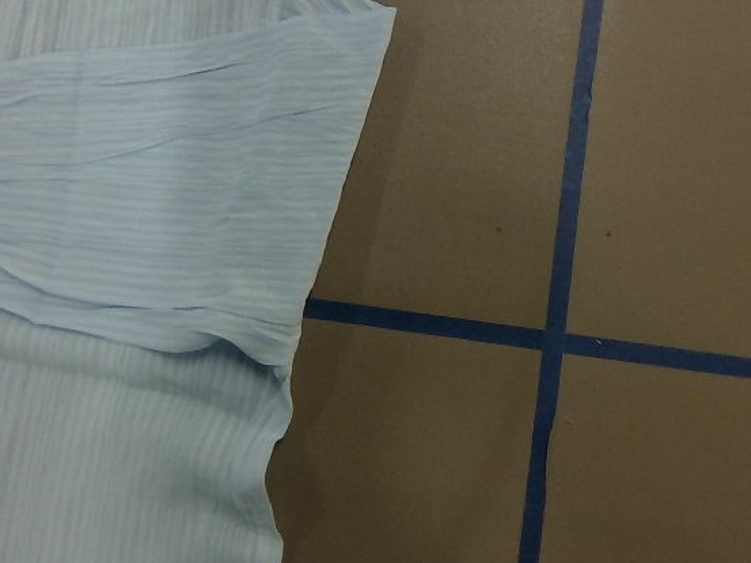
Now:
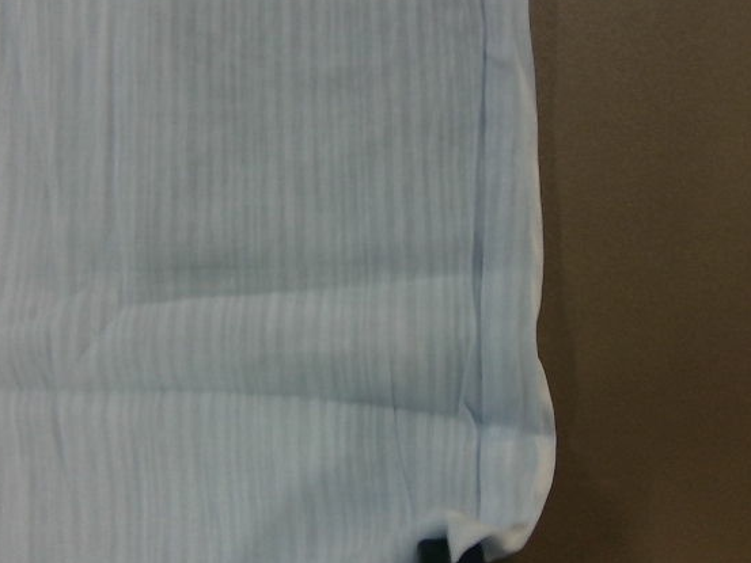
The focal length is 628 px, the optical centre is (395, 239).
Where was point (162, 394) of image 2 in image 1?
out of view
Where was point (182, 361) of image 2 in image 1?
out of view
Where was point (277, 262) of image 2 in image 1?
out of view
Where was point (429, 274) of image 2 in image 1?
out of view
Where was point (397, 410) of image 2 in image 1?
out of view
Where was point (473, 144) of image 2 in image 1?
out of view
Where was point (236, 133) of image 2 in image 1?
out of view
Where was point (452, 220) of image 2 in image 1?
out of view
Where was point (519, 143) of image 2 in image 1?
out of view
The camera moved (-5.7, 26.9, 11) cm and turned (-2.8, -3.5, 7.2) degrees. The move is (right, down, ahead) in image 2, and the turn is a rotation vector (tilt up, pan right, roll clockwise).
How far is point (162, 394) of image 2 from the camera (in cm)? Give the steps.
Same point in image 1: out of view, so can't triangulate
Estimated depth ≈ 19.3 cm
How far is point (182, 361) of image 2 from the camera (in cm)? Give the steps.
Same point in image 1: out of view, so can't triangulate
Estimated depth ≈ 19.2 cm
